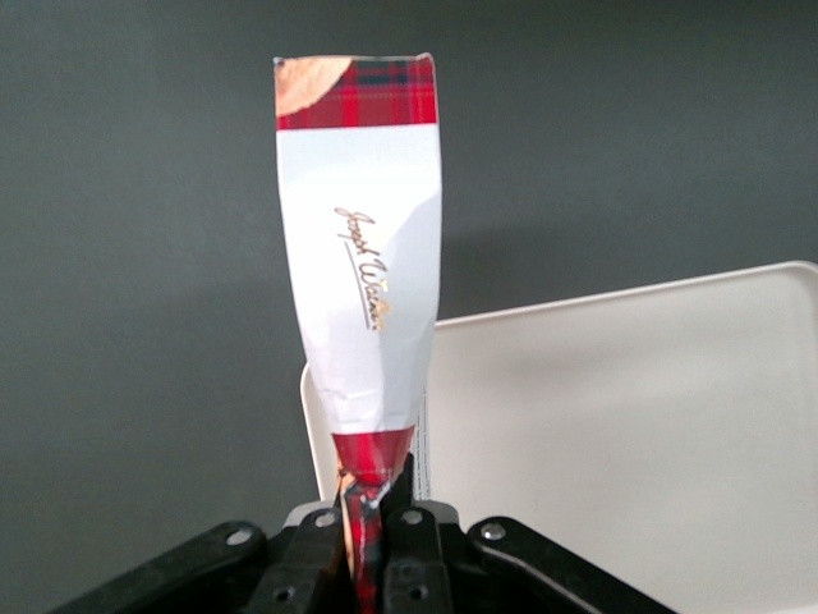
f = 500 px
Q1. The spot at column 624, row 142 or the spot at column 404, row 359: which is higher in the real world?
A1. spot at column 404, row 359

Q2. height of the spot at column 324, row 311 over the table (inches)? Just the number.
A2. 8.6

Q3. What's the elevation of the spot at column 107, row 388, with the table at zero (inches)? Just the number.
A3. 0.0

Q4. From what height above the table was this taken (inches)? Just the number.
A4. 13.6

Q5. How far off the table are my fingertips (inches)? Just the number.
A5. 7.3

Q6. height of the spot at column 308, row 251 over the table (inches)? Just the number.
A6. 8.6

